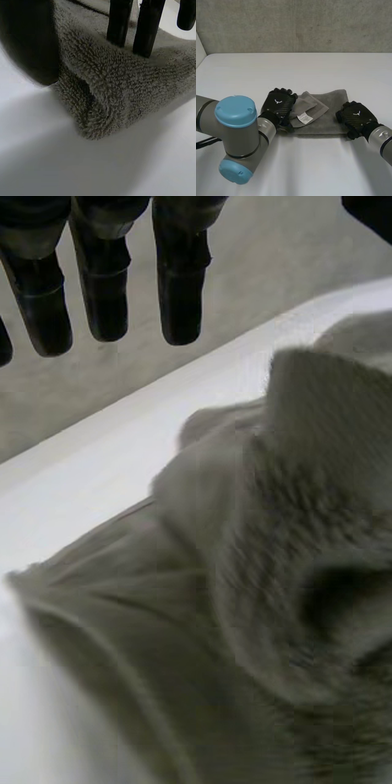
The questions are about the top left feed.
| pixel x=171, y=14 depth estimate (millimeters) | 490 |
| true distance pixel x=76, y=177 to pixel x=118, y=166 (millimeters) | 37 |
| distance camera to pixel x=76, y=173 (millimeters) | 165 |
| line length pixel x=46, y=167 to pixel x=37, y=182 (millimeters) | 12 |
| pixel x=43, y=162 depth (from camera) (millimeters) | 166 |
